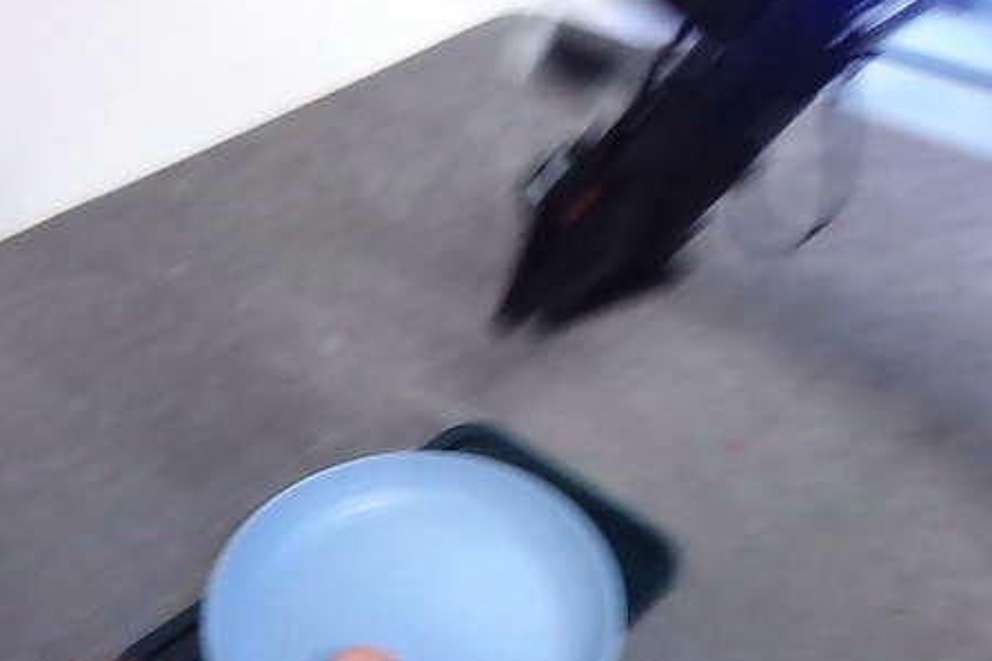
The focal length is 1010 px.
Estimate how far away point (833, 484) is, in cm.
60.6
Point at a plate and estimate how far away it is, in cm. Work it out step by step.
Position in the image: (451, 562)
Edge pixels: (205, 618), (624, 618)
Size in pixels = 624 - 205 = 419 px
Physical size: about 21.0 cm
Depth = focal length * physical size / size in pixels = 1010 * 21.0 / 419 = 50.6 cm
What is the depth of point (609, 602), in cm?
51.9
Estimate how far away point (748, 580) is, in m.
0.553
